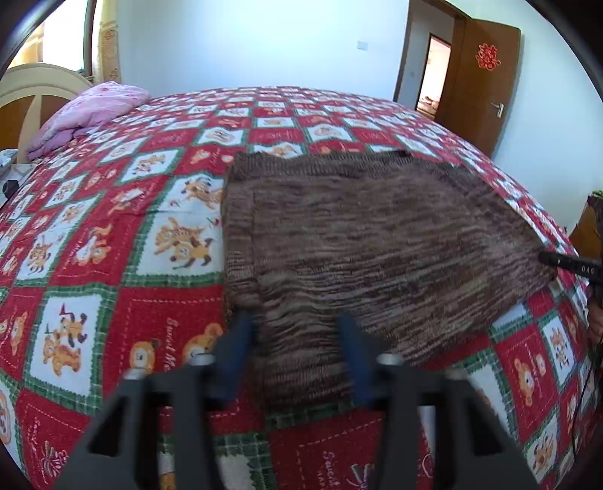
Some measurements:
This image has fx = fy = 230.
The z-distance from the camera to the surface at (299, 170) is 226 mm.
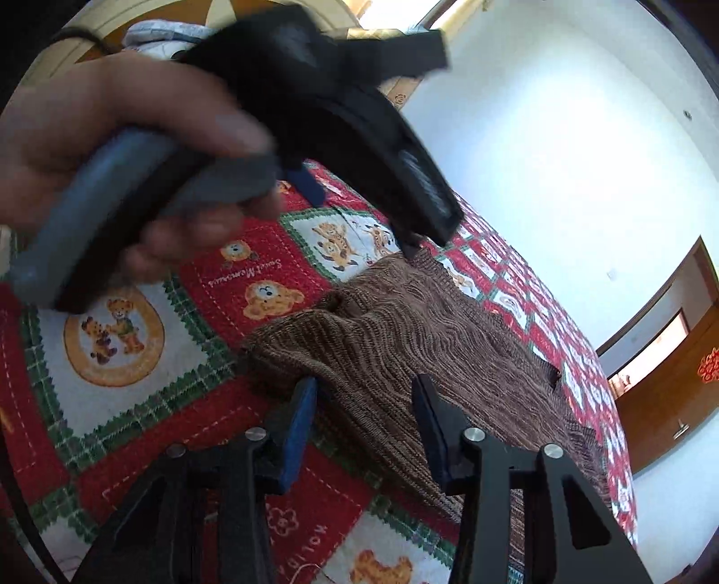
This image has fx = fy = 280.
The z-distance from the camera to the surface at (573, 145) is 1295 mm.
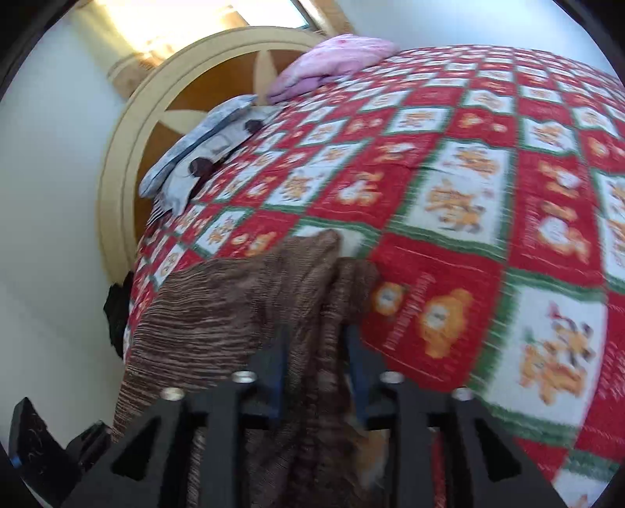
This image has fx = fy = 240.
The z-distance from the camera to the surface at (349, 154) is 257 mm.
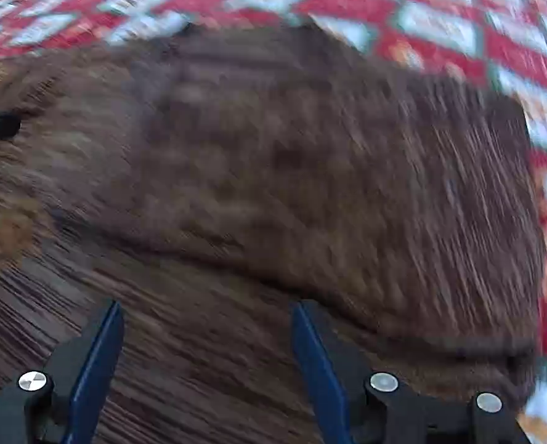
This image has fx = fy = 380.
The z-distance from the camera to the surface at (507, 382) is 105 mm.
